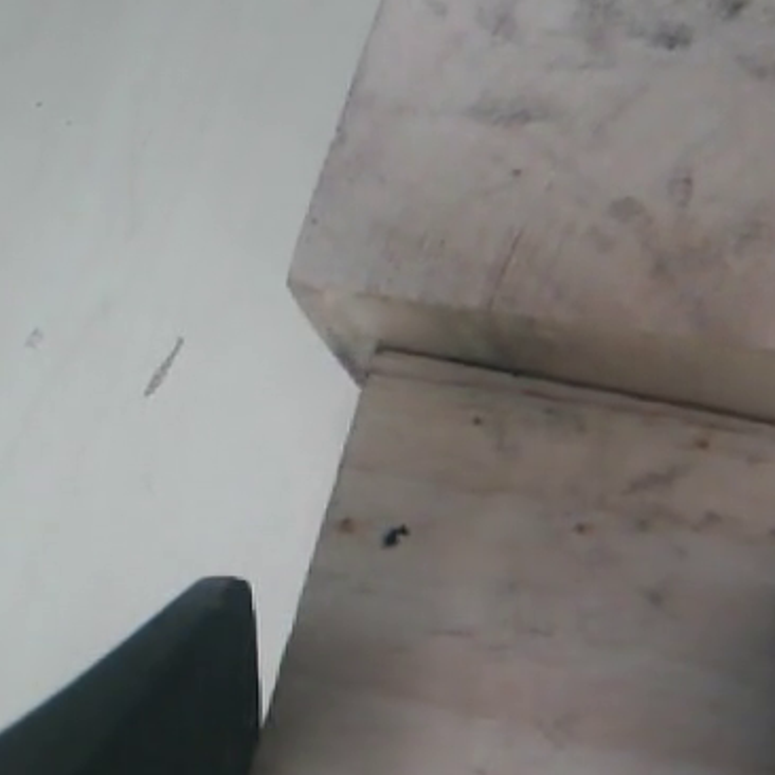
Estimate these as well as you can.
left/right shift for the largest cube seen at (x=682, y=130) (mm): right by 16
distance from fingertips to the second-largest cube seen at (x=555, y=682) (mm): 8
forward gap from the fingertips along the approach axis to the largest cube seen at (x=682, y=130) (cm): 1.9
